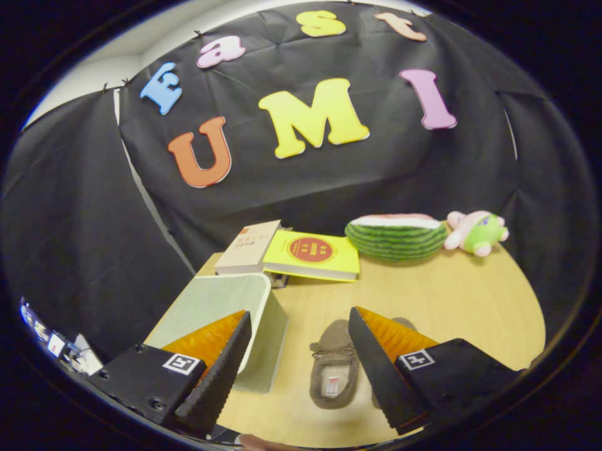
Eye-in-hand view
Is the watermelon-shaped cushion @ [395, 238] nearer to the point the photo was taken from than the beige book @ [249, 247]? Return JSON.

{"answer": true}

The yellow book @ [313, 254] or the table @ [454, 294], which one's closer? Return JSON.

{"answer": "table"}

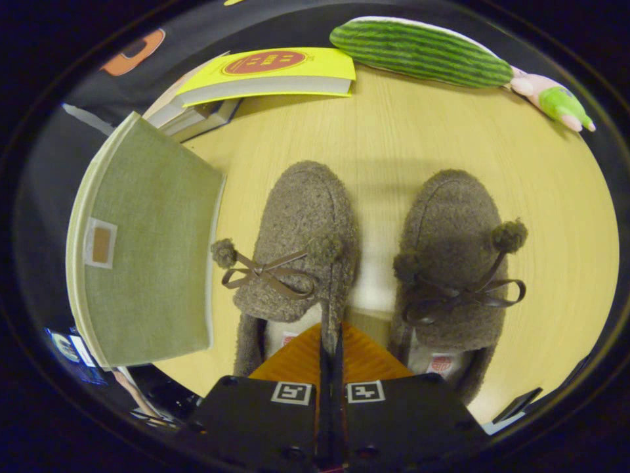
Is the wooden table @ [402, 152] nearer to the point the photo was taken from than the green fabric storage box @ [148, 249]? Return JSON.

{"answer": false}

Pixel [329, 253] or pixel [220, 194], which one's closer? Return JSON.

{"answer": "pixel [329, 253]"}

